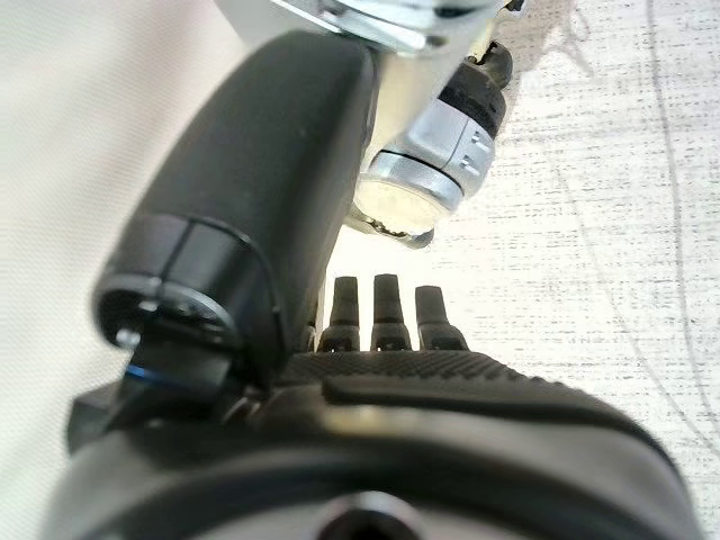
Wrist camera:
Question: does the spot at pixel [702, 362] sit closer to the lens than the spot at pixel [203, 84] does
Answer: No

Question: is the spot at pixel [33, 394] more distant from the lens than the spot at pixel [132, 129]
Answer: No

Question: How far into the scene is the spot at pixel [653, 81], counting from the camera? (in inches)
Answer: 19.9

